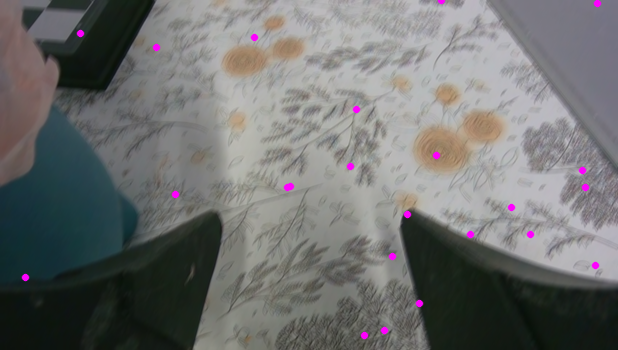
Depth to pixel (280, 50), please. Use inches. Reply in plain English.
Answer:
Its depth is about 11.2 inches.
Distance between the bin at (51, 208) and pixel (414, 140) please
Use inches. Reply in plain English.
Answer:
Somewhere around 8.5 inches.
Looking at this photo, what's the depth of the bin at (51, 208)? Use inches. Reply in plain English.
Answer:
I'd say 5.2 inches.
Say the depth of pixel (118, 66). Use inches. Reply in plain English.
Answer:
11.0 inches from the camera.
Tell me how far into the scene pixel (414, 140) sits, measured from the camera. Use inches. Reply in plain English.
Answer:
It's 9.2 inches away.
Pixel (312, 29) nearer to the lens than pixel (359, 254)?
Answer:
no
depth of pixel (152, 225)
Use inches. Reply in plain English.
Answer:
Around 8.2 inches.
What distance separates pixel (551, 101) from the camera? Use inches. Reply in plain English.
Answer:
Its depth is about 9.8 inches.
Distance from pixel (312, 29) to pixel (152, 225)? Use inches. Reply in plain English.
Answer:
Roughly 8.7 inches.
